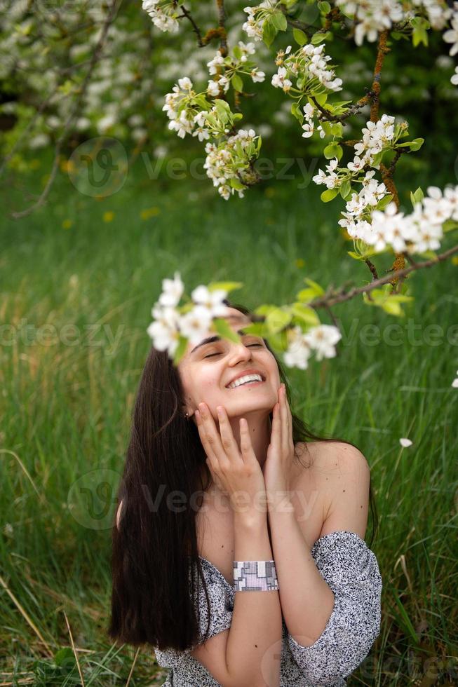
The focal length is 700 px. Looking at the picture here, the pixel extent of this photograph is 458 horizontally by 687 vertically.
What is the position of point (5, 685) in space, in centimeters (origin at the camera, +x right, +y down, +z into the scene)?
(-58, 89, 181)

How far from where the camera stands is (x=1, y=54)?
416cm

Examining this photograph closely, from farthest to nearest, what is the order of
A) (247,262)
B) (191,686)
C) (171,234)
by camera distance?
(171,234) > (247,262) > (191,686)

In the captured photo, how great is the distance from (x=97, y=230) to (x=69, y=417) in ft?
9.45

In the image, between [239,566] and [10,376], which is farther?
[10,376]

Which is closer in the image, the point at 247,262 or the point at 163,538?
the point at 163,538

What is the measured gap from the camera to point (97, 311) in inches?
132

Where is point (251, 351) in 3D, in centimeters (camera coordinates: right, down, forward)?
(5, 2, 140)

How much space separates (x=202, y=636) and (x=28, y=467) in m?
1.17

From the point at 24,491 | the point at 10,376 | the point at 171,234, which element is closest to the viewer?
the point at 24,491

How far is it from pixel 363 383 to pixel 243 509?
1.37 meters

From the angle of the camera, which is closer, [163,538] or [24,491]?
[163,538]

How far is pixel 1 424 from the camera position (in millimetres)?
2490

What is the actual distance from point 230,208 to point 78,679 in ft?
12.5

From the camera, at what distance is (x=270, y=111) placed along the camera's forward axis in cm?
498

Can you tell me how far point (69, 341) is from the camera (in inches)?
123

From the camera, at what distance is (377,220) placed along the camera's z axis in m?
0.91

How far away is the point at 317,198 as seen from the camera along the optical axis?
16.2 feet

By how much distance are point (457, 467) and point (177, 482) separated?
36.7 inches

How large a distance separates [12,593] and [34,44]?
13.3 feet

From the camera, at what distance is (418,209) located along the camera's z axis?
896mm

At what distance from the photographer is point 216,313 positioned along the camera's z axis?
75 cm

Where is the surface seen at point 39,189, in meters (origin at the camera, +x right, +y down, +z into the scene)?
(-1.79, -1.45, 6.57)
